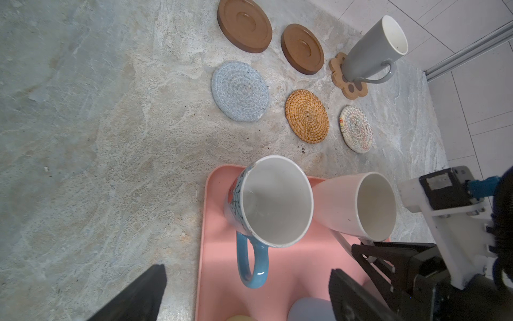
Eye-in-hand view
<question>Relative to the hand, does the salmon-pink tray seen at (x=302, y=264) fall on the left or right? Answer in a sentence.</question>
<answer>To center on the salmon-pink tray seen at (x=302, y=264), the arm must translate right.</answer>
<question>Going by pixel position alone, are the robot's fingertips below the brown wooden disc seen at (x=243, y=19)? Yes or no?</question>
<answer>Yes.</answer>
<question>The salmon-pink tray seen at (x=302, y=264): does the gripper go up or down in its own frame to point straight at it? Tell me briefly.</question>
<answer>The gripper should go down.</answer>
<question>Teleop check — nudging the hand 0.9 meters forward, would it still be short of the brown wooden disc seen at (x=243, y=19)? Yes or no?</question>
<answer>No</answer>
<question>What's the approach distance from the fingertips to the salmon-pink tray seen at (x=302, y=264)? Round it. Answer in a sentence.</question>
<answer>The axial distance from the jaws to the salmon-pink tray seen at (x=302, y=264) is 13 centimeters.</answer>
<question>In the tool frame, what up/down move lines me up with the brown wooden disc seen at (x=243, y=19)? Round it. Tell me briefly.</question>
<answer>Move the gripper 17 centimeters up.</answer>
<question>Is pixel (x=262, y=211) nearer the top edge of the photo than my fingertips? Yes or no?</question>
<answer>Yes.</answer>
